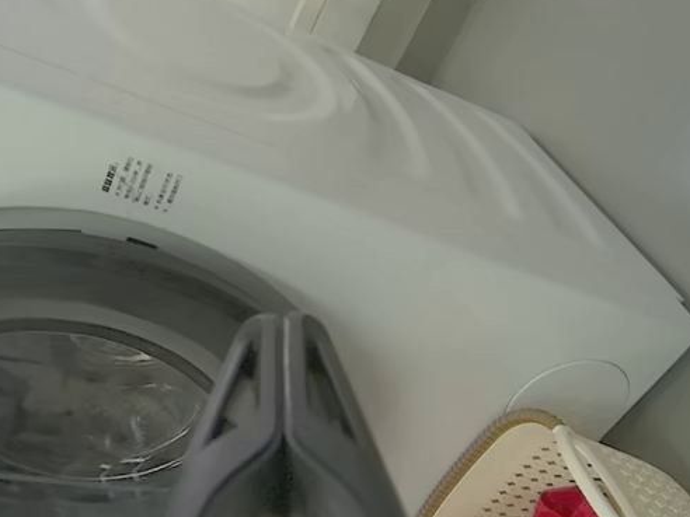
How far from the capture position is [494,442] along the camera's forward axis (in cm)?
56.2

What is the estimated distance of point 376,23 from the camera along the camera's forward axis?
126.6 cm

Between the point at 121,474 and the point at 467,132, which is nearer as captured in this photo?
the point at 121,474

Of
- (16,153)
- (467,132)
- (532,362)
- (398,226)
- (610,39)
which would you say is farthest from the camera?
(610,39)

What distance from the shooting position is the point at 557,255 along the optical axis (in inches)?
21.10

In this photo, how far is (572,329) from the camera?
53.2 centimetres

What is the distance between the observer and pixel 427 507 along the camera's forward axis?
60.8 centimetres

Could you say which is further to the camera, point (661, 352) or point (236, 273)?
point (661, 352)

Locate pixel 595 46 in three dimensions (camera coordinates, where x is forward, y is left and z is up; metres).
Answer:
(0.860, -0.300, 0.258)

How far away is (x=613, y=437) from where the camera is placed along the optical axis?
657mm

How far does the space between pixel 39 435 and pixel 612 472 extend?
44.2cm

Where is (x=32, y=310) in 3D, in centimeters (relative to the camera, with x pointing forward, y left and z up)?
(43.3, 20.6, -3.5)

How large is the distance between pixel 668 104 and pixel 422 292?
0.397 metres

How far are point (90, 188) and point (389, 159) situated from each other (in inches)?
9.16

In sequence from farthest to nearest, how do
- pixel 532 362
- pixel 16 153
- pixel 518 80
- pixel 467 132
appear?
pixel 518 80
pixel 467 132
pixel 532 362
pixel 16 153

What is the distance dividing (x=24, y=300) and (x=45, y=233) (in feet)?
0.172

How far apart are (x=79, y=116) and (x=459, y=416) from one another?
371 mm

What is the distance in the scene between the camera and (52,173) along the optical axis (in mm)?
407

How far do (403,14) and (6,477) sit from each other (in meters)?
0.971

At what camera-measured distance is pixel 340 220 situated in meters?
0.454

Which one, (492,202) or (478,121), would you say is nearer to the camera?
(492,202)

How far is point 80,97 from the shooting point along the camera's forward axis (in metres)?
0.399

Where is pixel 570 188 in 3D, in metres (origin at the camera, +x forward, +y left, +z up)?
(0.705, -0.218, 0.070)
